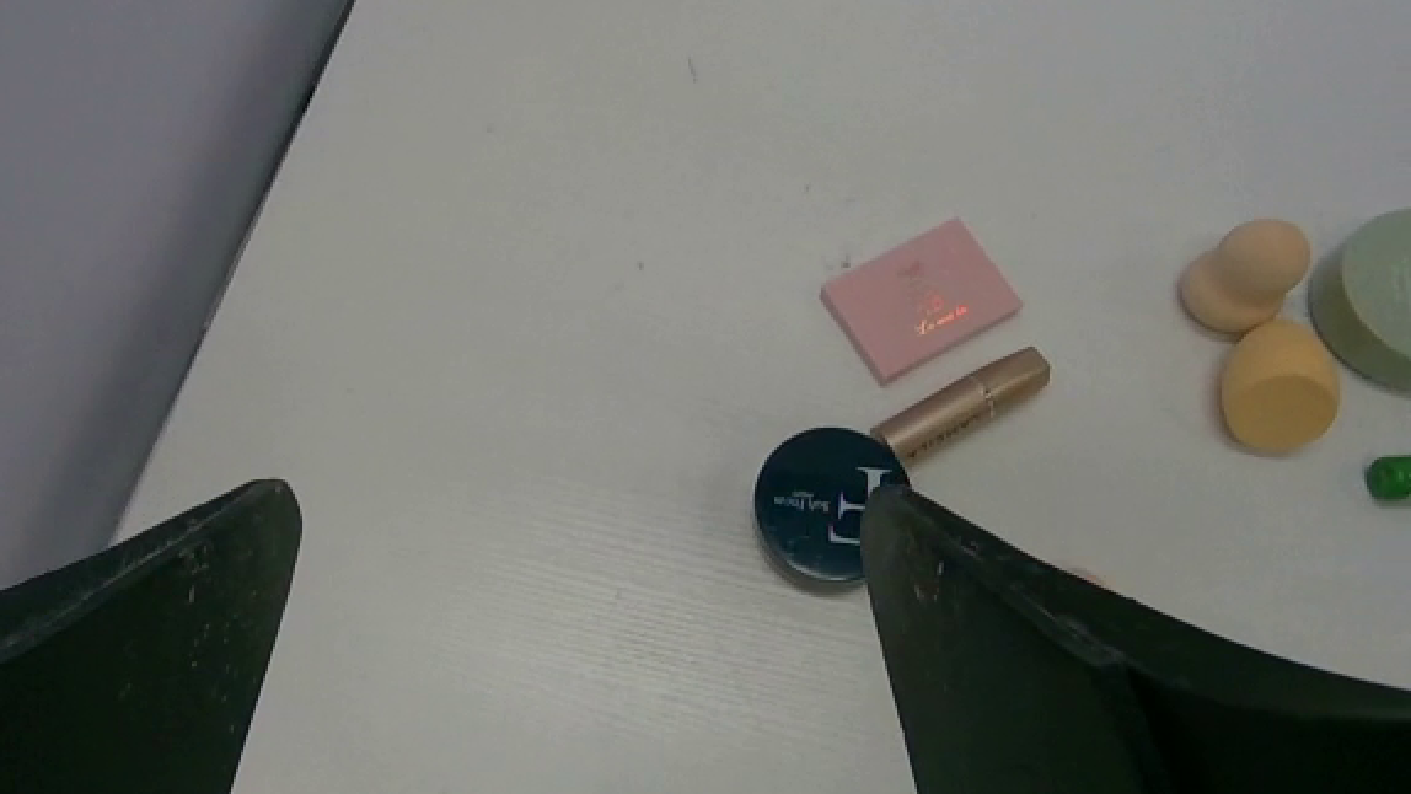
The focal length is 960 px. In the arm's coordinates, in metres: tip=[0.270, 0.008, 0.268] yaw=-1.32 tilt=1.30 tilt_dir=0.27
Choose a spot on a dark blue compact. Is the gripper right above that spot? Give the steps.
Dark blue compact: at (817, 483)
Where the gripper would land: (638, 692)
Error right in the image ≈ 0.072 m
Error up in the image ≈ 0.077 m
Image right, in the arm's axes = (cos(yaw), sin(yaw)) = (cos(-1.32), sin(-1.32)) = (0.248, -0.969)
Image up, in the arm's axes = (-sin(yaw), cos(yaw)) = (0.969, 0.248)
Move = error right × image right + error up × image up = 0.072 × (0.248, -0.969) + 0.077 × (0.969, 0.248) = (0.092, -0.051) m
Target = tip + move = (0.270, 0.008) + (0.092, -0.051) = (0.362, -0.043) m
Distance to move = √(0.092² + (-0.051)²) = 0.105 m
Lined up (within 0.02 m)? 0.105 ≥ 0.02, so no
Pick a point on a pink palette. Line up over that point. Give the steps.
Pink palette: at (923, 298)
Where the gripper would land: (638, 692)
Error right in the image ≈ 0.129 m
Error up in the image ≈ 0.167 m
Image right, in the arm's axes = (cos(yaw), sin(yaw)) = (cos(-1.32), sin(-1.32)) = (0.248, -0.969)
Image up, in the arm's axes = (-sin(yaw), cos(yaw)) = (0.969, 0.248)
Move = error right × image right + error up × image up = 0.129 × (0.248, -0.969) + 0.167 × (0.969, 0.248) = (0.194, -0.084) m
Target = tip + move = (0.270, 0.008) + (0.194, -0.084) = (0.464, -0.076) m
Distance to move = √(0.194² + (-0.084)²) = 0.211 m
Lined up before moving (within 0.02 m)? 0.211 ≥ 0.02, so no
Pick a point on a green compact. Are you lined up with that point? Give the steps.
Green compact: at (1358, 293)
Where the gripper would land: (638, 692)
Error right in the image ≈ 0.300 m
Error up in the image ≈ 0.153 m
Image right, in the arm's axes = (cos(yaw), sin(yaw)) = (cos(-1.32), sin(-1.32)) = (0.248, -0.969)
Image up, in the arm's axes = (-sin(yaw), cos(yaw)) = (0.969, 0.248)
Move = error right × image right + error up × image up = 0.300 × (0.248, -0.969) + 0.153 × (0.969, 0.248) = (0.223, -0.253) m
Target = tip + move = (0.270, 0.008) + (0.223, -0.253) = (0.493, -0.245) m
Distance to move = √(0.223² + (-0.253)²) = 0.337 m
Lined up (within 0.02 m)? 0.337 ≥ 0.02, so no
